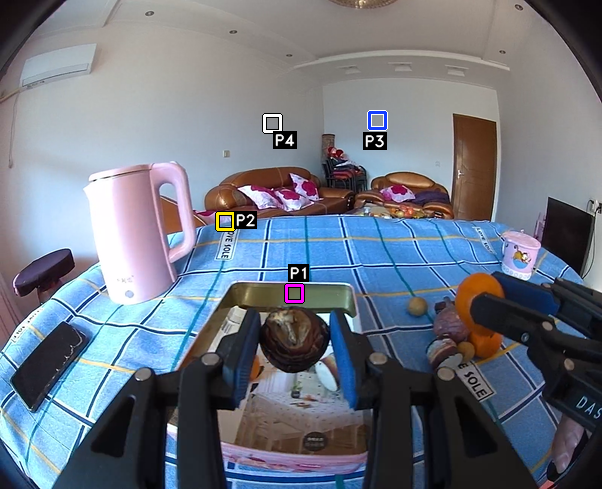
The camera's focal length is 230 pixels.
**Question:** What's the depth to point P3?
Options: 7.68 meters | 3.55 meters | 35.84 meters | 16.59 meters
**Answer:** 3.55 meters

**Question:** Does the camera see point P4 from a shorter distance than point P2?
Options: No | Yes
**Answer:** No

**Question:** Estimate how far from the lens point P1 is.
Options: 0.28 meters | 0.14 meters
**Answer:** 0.28 meters

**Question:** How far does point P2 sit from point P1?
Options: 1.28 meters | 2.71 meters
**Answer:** 1.28 meters

